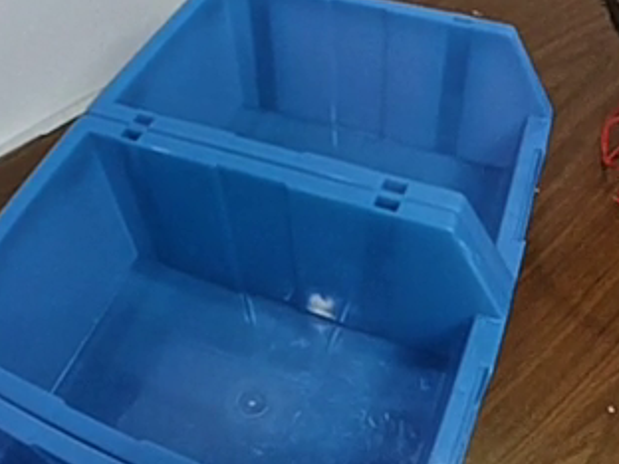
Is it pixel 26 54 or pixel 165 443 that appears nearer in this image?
pixel 165 443

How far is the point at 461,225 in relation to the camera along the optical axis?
0.288m

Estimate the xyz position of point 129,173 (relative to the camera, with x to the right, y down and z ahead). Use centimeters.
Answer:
(-9.6, -3.0, 34.7)

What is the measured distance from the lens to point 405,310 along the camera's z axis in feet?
1.127

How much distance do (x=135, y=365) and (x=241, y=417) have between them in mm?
70

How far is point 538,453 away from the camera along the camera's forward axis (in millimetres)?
330

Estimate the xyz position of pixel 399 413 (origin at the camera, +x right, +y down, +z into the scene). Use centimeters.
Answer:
(4.8, 9.7, 34.7)

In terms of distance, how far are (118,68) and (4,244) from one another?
296 millimetres

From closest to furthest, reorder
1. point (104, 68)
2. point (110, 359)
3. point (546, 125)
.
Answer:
point (110, 359), point (546, 125), point (104, 68)

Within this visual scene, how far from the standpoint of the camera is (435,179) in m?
0.446

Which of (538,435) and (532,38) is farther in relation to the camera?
(532,38)

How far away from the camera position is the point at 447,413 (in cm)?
29.2

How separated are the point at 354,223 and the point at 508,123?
0.168 m

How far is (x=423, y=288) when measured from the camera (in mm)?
323

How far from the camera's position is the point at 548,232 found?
0.417 m

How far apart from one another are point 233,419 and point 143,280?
0.109 meters

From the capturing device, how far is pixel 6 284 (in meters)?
0.305

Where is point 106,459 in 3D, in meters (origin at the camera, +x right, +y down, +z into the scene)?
(-0.072, 0.082, 0.223)

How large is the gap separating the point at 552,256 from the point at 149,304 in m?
0.252

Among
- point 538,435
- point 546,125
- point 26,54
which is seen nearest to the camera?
point 538,435

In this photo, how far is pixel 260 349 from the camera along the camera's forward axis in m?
0.375

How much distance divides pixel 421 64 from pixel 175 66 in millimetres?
154
